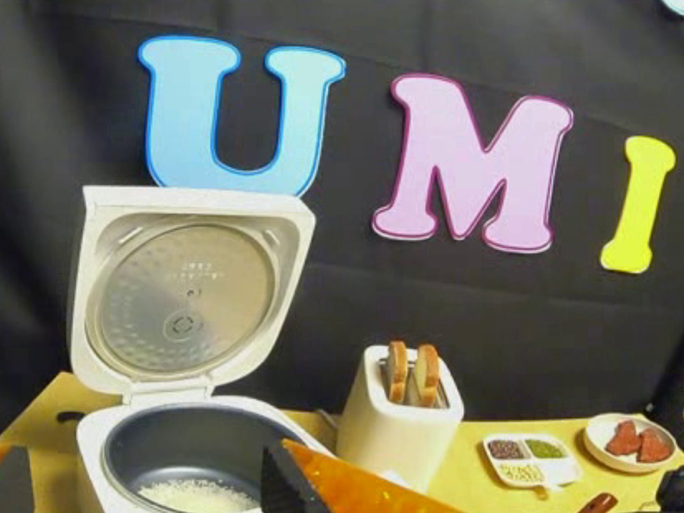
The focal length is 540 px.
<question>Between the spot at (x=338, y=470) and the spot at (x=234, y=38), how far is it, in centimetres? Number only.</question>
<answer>78.5</answer>
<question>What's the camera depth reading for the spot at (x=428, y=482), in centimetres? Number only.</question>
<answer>64.6</answer>
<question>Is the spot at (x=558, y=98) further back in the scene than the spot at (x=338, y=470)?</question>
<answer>Yes</answer>
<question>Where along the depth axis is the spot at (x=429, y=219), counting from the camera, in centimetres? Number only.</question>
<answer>88.0</answer>
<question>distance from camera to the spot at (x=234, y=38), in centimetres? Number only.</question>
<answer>75.7</answer>
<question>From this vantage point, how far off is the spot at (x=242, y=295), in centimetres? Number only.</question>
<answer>54.6</answer>
